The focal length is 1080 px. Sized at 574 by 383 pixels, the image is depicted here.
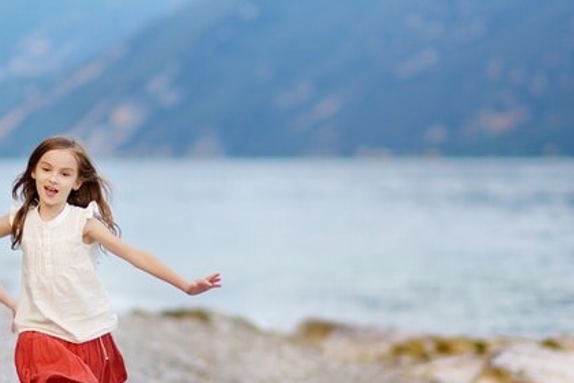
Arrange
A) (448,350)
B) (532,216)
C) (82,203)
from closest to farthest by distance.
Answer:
(82,203) < (448,350) < (532,216)

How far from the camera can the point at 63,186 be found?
661cm

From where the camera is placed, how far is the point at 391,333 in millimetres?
26060

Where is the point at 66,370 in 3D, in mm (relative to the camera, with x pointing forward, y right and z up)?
(6561, -1357, -1096)

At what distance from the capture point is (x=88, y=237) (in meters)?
6.70

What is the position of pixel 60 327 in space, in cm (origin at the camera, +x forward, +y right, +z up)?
(664, -141, -84)

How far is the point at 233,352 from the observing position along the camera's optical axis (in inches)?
844

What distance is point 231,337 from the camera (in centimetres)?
2416

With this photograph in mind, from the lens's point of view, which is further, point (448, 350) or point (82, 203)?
point (448, 350)

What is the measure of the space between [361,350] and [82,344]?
1795cm

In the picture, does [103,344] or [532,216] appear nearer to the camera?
[103,344]

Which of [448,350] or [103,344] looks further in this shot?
[448,350]

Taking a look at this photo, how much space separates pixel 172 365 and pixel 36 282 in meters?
11.3

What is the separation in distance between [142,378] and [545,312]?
20.3m

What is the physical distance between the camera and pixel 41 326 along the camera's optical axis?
262 inches

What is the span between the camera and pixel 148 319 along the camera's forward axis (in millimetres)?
26319

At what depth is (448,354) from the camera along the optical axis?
76.4ft

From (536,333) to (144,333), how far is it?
39.1ft

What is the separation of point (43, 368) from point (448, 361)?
15558mm

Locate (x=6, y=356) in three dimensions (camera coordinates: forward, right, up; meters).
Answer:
(14.05, -3.70, -2.17)

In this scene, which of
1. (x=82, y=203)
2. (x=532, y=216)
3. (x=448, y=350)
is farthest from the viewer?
(x=532, y=216)

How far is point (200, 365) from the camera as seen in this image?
18.6 m

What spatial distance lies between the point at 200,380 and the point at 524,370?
238 inches
